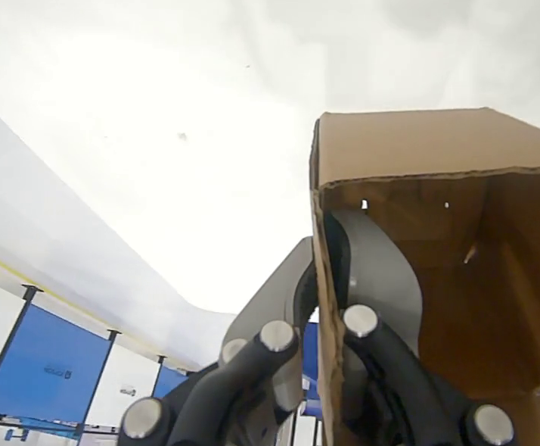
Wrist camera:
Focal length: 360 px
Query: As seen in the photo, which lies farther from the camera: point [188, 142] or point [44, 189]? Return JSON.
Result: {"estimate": "point [44, 189]"}
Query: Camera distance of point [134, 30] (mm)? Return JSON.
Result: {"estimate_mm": 248}
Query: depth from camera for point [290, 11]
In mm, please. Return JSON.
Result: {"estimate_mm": 215}
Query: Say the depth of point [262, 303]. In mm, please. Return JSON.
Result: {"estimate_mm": 98}
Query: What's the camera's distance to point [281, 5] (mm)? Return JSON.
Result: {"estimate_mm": 213}
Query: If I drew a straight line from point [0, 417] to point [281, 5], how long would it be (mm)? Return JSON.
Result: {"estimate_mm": 4456}
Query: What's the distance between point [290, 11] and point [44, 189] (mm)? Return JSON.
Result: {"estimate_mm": 2047}
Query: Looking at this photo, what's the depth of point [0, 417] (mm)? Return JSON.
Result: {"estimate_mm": 3365}
